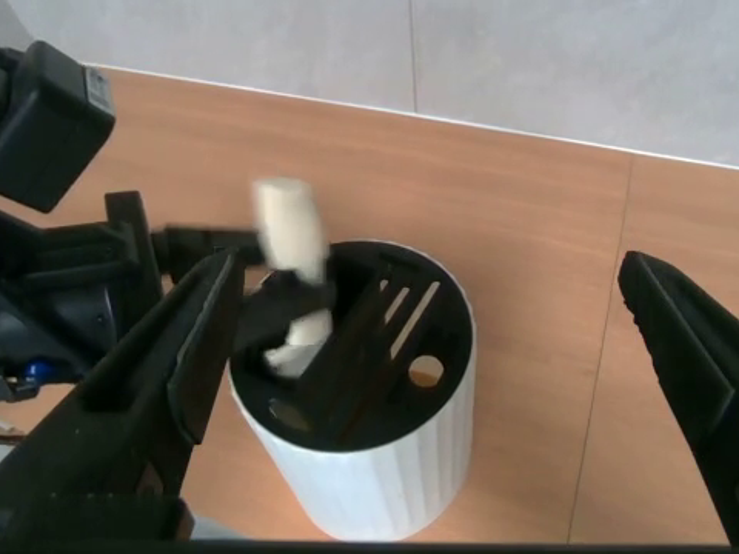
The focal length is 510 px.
[INFO] the spot at (518, 240) depth: 24.3 inches
[INFO] the spot at (482, 462) distance to camera: 17.6 inches
[INFO] camera depth of the spot at (327, 296): 12.5 inches
[INFO] camera depth of the spot at (664, 196): 24.4 inches
[INFO] estimated 3D distance, the spot at (664, 196) to the spot at (327, 296): 20.5 inches
[INFO] the spot at (180, 450) z-depth: 3.8 inches
